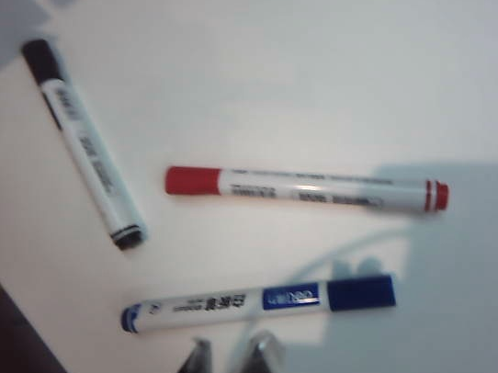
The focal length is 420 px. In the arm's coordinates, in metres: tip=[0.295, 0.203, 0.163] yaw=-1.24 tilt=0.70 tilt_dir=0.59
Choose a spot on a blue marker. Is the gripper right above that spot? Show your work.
Blue marker: pixel (358, 293)
Where the gripper would land: (303, 282)
Error right in the image ≈ 0.027 m
Error up in the image ≈ -0.004 m
Image right, in the arm's axes = (cos(yaw), sin(yaw)) = (cos(-1.24), sin(-1.24)) = (0.325, -0.946)
Image up, in the arm's axes = (-sin(yaw), cos(yaw)) = (0.946, 0.325)
Move = error right * image right + error up * image up = 0.027 * (0.325, -0.946) + (-0.004) * (0.946, 0.325) = (0.005, -0.027) m
Target = tip + move = (0.295, 0.203) + (0.005, -0.027) = (0.300, 0.176) m
Length of the move = sqrt(0.005^2 + (-0.027)^2) = 0.027 m
Lined up (within 0.02 m)? 0.027 >= 0.02, so no
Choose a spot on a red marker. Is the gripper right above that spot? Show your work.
Red marker: pixel (427, 195)
Where the gripper would land: (303, 282)
Error right in the image ≈ 0.059 m
Error up in the image ≈ 0.043 m
Image right, in the arm's axes = (cos(yaw), sin(yaw)) = (cos(-1.24), sin(-1.24)) = (0.325, -0.946)
Image up, in the arm's axes = (-sin(yaw), cos(yaw)) = (0.946, 0.325)
Move = error right * image right + error up * image up = 0.059 * (0.325, -0.946) + 0.043 * (0.946, 0.325) = (0.060, -0.042) m
Target = tip + move = (0.295, 0.203) + (0.060, -0.042) = (0.355, 0.161) m
Length of the move = sqrt(0.060^2 + (-0.042)^2) = 0.073 m
Lined up (within 0.02 m)? 0.073 >= 0.02, so no
